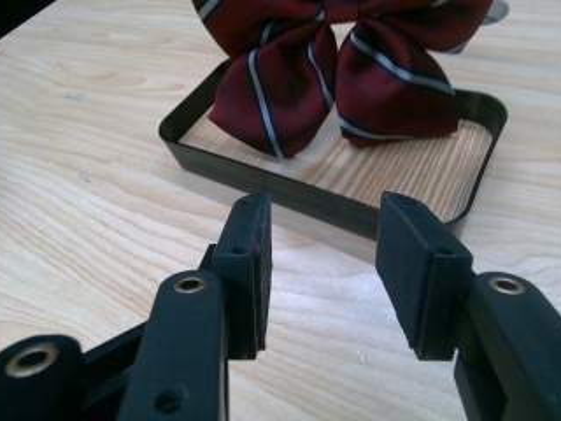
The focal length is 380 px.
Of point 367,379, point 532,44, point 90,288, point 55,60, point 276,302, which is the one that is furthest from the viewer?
point 55,60

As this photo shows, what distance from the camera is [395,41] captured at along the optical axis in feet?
0.565

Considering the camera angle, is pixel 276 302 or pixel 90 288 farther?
pixel 90 288

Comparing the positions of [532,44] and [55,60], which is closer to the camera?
[532,44]

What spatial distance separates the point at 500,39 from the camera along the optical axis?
0.912 feet

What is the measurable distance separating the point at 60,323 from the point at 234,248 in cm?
19.0

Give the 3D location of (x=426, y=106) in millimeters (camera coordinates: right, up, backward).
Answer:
(75, 54, -193)

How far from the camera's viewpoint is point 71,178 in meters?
0.296

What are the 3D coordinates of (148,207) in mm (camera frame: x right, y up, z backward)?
(-88, 2, -256)

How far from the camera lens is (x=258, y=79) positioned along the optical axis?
20.0 centimetres

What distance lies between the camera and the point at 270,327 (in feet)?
0.618

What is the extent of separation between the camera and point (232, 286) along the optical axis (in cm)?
7.7

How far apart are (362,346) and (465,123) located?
145 millimetres

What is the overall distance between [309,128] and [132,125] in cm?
17.4

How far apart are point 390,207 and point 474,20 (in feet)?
0.404

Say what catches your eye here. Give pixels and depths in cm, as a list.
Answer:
- shallow black tray (484, 132): 21.7 cm

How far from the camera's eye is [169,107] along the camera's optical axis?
12.63 inches

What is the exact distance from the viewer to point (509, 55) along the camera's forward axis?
0.874 feet
